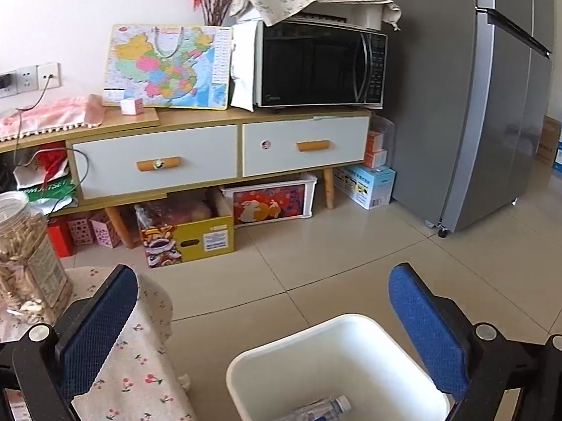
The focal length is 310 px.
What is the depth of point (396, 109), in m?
1.138
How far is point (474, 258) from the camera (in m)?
0.897
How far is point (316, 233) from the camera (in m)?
1.059
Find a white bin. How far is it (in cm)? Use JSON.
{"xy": [346, 354], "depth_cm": 41.8}
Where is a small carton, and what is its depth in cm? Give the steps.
Pixel: (366, 186)
Edges: (361, 205), (365, 166)
Apparent size = sqrt((365 - 361)^2 + (205 - 166)^2) = 39 px
True size ≈ 16.1 cm
Depth = focal length * true size / apparent size = 310 * 16.1 / 39 = 128.0 cm
